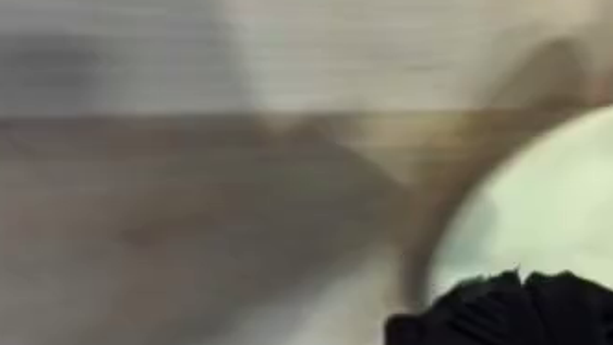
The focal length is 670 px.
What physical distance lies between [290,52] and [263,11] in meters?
0.013

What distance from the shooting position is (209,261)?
0.155 meters

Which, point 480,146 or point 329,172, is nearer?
point 329,172

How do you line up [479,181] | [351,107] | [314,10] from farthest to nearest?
[479,181], [351,107], [314,10]

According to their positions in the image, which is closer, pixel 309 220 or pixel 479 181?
pixel 309 220

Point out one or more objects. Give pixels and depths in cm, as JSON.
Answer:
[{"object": "plate", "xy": [593, 203], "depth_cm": 18.5}]

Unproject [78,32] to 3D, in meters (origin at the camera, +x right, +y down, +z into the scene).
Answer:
(-0.033, -0.020, 0.105)

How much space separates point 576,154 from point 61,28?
0.132 meters

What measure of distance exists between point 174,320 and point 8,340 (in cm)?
3.8

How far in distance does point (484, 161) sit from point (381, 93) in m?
0.076

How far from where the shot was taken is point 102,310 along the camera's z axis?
0.140m

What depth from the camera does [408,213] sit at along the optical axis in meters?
0.207

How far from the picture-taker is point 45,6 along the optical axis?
0.327 ft

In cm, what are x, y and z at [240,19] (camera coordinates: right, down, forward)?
(-1.1, -2.7, 12.4)

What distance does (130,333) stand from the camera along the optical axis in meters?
0.149

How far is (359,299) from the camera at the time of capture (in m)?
0.214

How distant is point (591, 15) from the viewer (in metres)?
0.226

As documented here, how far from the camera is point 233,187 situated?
147 mm
